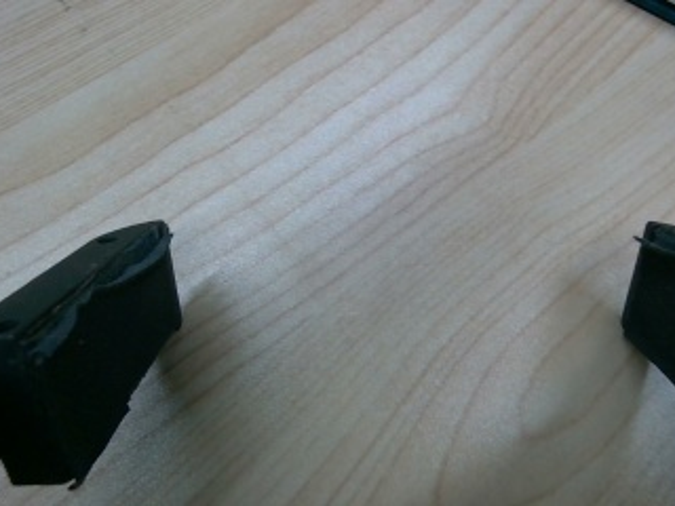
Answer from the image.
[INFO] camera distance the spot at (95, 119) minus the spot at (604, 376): 0.036 m.
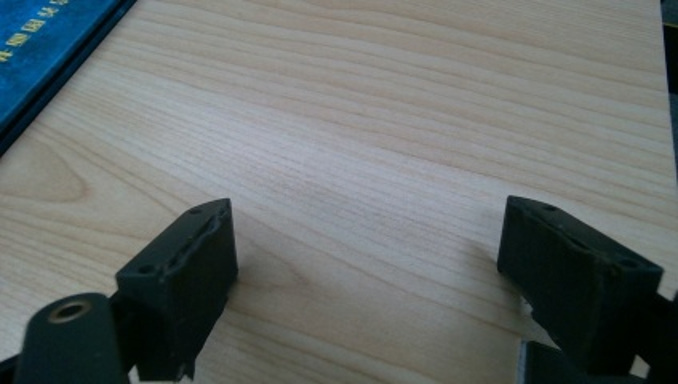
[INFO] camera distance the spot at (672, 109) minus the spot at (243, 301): 0.040 m.
